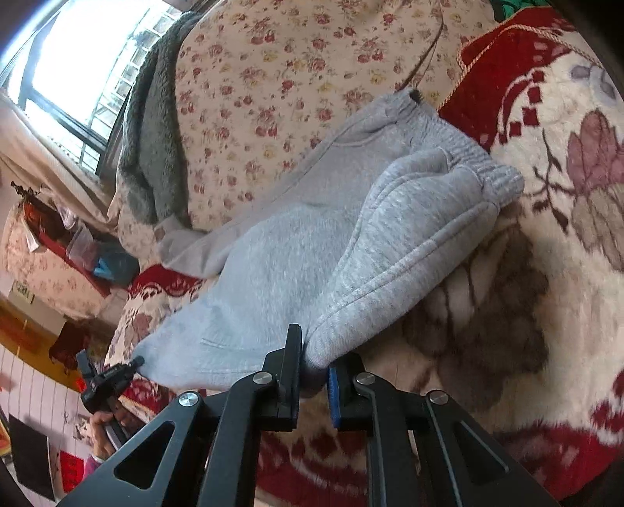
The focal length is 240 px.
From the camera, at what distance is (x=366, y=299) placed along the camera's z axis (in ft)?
0.33

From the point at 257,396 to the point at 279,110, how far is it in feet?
1.58

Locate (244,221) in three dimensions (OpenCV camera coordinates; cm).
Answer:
(-14.1, -10.3, 50.3)

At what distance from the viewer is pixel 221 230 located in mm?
543

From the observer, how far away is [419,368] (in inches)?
6.16

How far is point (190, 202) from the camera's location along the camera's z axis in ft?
1.96

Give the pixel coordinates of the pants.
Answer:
(293,254)

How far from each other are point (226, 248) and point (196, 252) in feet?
0.34

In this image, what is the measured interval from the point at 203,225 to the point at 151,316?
360mm

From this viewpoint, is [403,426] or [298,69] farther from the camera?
[298,69]

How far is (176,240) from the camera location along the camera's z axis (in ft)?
1.86

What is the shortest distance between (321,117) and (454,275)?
35.7 cm

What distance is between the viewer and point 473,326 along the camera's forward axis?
144 mm

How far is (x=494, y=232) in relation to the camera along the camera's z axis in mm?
162

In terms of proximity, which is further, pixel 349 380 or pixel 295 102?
pixel 295 102

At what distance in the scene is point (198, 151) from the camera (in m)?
0.51

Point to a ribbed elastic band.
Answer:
(490, 175)

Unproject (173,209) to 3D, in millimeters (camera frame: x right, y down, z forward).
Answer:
(-378, -165, 580)

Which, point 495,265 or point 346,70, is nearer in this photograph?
point 495,265

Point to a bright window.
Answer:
(78,59)
